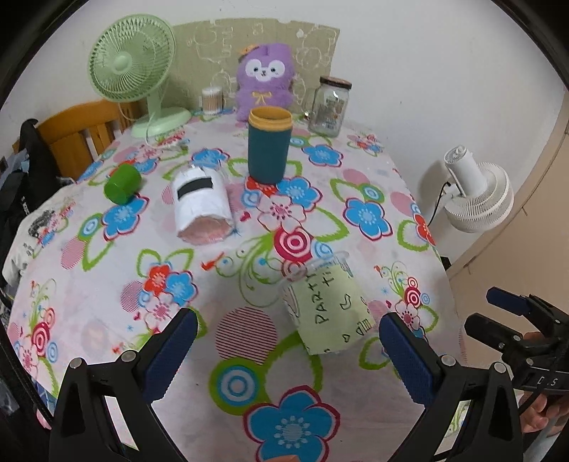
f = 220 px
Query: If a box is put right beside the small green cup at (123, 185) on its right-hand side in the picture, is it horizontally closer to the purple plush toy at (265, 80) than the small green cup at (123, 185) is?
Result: yes
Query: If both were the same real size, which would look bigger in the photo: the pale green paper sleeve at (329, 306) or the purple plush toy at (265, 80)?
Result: the pale green paper sleeve
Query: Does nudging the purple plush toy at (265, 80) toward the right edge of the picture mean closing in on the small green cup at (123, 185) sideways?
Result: no
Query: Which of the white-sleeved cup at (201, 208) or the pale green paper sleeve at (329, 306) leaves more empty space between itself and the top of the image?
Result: the pale green paper sleeve
